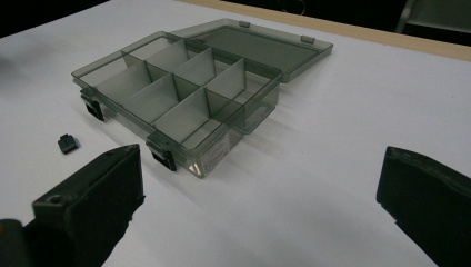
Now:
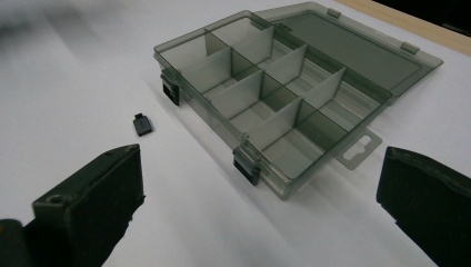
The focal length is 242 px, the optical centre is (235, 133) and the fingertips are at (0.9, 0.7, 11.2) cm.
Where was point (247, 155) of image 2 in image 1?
[156, 142]
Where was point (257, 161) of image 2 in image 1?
[165, 145]
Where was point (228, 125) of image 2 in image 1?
[136, 120]
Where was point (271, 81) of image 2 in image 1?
[182, 82]
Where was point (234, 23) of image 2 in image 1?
[151, 44]
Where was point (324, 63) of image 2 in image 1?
[229, 60]
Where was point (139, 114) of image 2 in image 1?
[64, 135]
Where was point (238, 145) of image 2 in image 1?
[147, 135]
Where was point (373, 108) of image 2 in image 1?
[265, 84]
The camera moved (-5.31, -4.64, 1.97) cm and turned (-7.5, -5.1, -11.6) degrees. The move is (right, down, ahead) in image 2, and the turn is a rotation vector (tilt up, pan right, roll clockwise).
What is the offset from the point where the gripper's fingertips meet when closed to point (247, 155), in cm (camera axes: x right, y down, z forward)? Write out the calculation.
Same point in image 1: (156, 142)
Lens distortion: small
With the camera's turn undone = (156, 142) rotated by (7.5, 5.1, 11.6) degrees = (182, 97)
Shift in x = 182 − 247 = -65 px
Pixels from centre = 182 − 235 = -53 px
Depth = (focal length × move right − pixels from centre × move ahead) / shift = (242 × (-5.31) − (-53) × 1.97) / (-65) = (-1285.02 − (-104.41)) / (-65) = -1180.61 / (-65) = 18.2 cm
Right of the camera = (x − centre x) × depth / focal length = (247 − 235) × 18.2 / 242 = 0.9 cm
Down from the camera = (y − centre y) × depth / focal length = (155 − 133) × 18.2 / 242 = 1.7 cm
Offset = (right, down, depth) − fingertips = (0.9, 1.7, 18.2) − (0.9, 0.7, 11.2) = (0.0, 1.0, 7.0) cm
Between the fingers? no
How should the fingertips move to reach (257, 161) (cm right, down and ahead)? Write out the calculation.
Same point in image 1: (165, 145)
Lens distortion: small
With the camera's turn undone = (165, 145) rotated by (7.5, 5.1, 11.6) degrees = (190, 102)
Shift in x = 190 − 257 = -67 px
Pixels from centre = 190 − 235 = -45 px
Depth = (focal length × move right − pixels from centre × move ahead) / shift = (242 × (-5.31) − (-45) × 1.97) / (-67) = (-1285.02 − (-88.65)) / (-67) = -1196.37 / (-67) = 17.9 cm
Right of the camera = (x − centre x) × depth / focal length = (257 − 235) × 17.9 / 242 = 1.6 cm
Down from the camera = (y − centre y) × depth / focal length = (161 − 133) × 17.9 / 242 = 2.1 cm
Offset = (right, down, depth) − fingertips = (1.6, 2.1, 17.9) − (0.9, 0.7, 11.2) = (0.7, 1.4, 6.7) cm
Between the fingers? no
